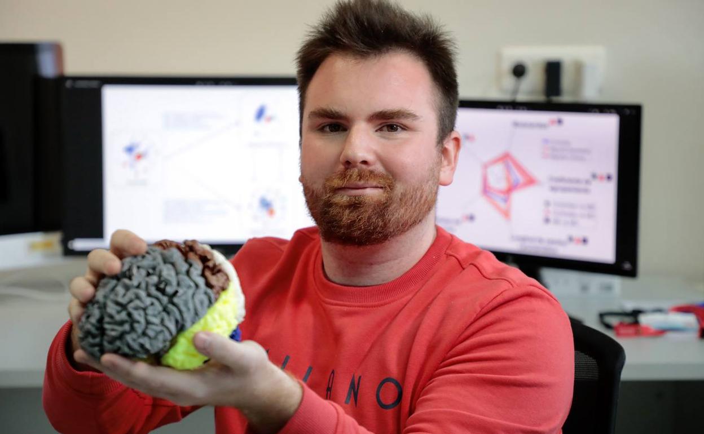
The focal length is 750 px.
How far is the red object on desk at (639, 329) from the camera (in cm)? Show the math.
Opposite edges: (613, 331), (665, 331)
Real size ≈ 10.9 cm
Apparent size = 665 − 613 = 52 px
Distance = focal length × real size ÷ apparent size = 750 × 10.9 ÷ 52 = 157.2 cm
